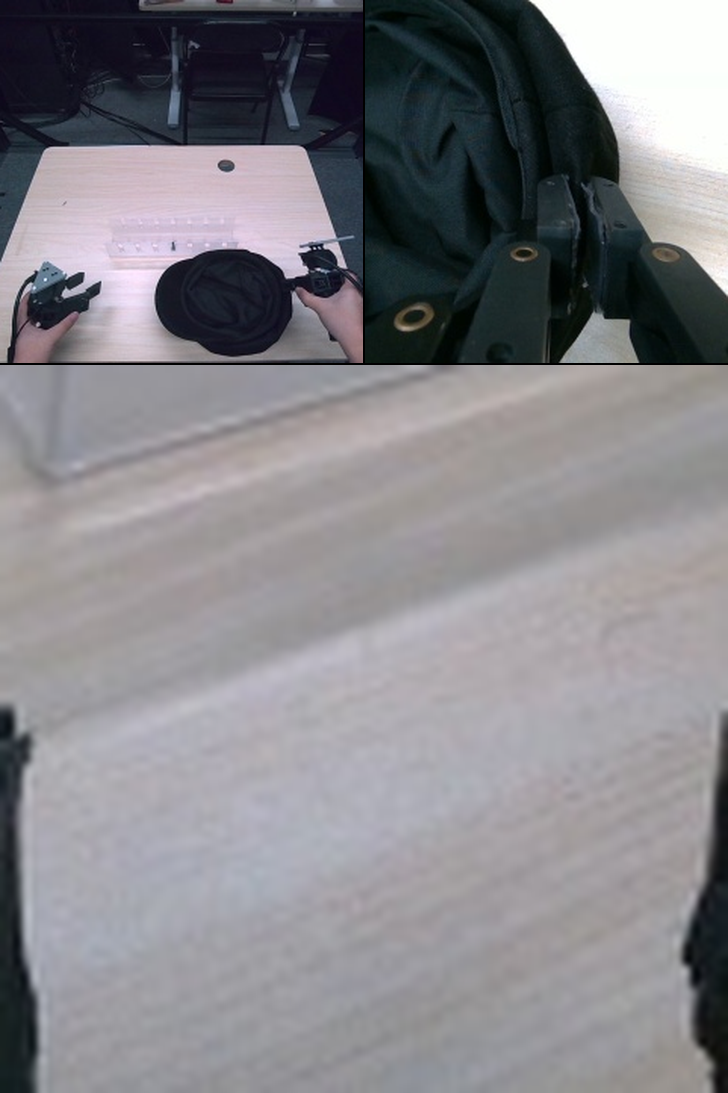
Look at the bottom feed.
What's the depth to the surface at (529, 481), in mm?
Looks like 211 millimeters.
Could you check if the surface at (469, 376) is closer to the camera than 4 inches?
No
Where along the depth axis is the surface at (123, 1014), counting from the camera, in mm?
That's 156 millimeters.
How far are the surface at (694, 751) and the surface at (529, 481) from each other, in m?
0.043 meters or so.
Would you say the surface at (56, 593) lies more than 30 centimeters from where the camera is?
No
